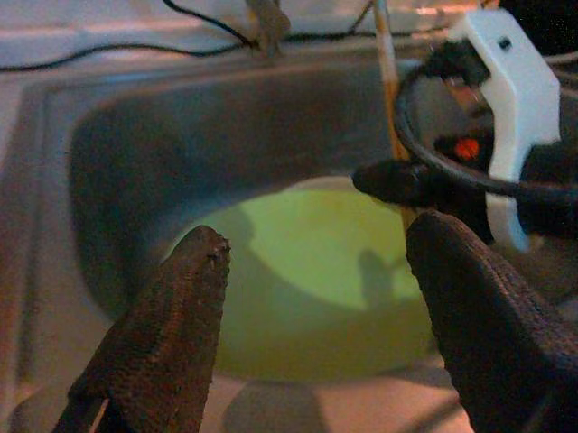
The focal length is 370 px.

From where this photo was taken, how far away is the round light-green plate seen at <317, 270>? 31 cm
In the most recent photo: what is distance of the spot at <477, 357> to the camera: 7 cm
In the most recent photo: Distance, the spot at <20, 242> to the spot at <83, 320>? 6 cm
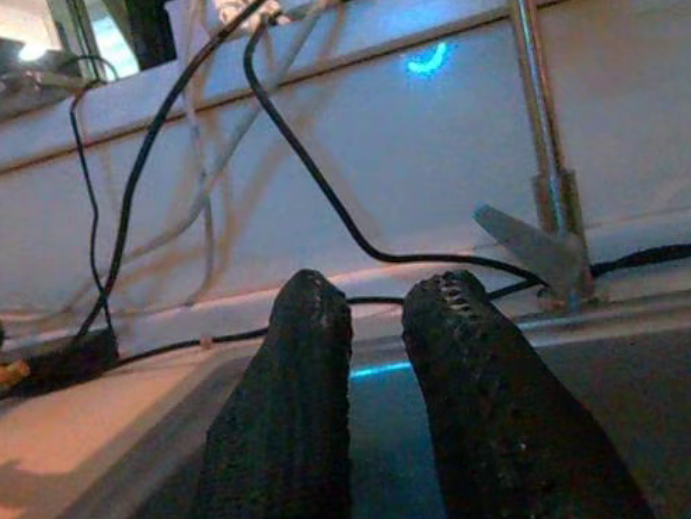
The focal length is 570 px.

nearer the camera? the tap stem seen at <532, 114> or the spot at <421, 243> the tap stem seen at <532, 114>
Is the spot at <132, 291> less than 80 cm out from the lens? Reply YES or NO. YES
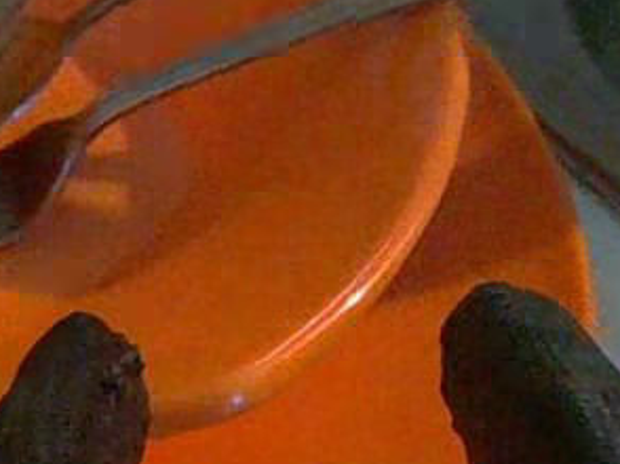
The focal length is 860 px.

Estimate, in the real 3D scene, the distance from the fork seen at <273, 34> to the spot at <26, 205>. 6 cm
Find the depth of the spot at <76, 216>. 18 cm
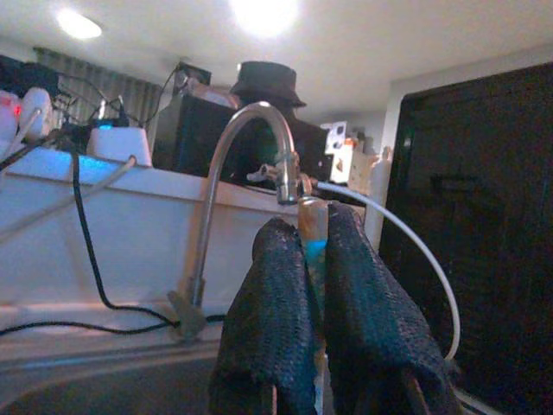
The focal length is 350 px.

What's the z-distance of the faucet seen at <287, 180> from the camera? 36 cm
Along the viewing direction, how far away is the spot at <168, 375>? 45 cm
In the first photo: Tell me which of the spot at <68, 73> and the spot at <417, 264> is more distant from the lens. the spot at <68, 73>
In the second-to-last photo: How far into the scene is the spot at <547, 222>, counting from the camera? 19 cm
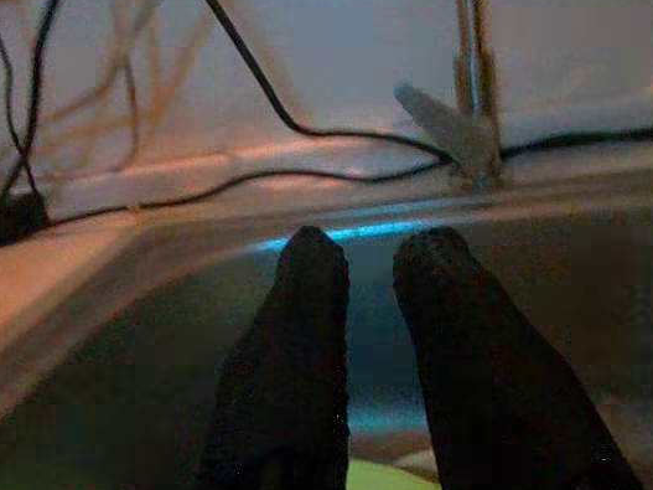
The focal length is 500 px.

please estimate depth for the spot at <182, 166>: 43 cm
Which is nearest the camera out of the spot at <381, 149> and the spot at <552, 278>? the spot at <552, 278>
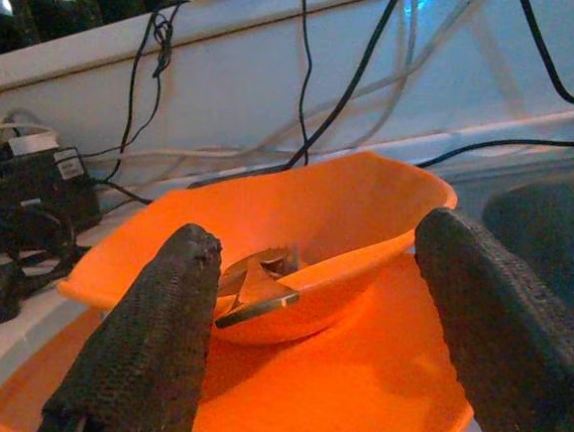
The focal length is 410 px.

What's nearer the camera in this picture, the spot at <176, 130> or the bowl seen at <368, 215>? the bowl seen at <368, 215>
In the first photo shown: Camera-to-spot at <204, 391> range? 8 cm
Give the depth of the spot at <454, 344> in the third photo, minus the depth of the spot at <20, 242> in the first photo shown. -6 cm
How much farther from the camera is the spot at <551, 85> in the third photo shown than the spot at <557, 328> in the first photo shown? 18 cm
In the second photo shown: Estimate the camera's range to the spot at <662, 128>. 38 cm
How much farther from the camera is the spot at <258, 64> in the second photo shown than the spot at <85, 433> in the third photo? 32 cm
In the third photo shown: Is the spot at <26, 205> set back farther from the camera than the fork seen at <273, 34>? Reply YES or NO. YES
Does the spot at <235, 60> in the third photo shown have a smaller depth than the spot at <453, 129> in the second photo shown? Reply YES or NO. YES
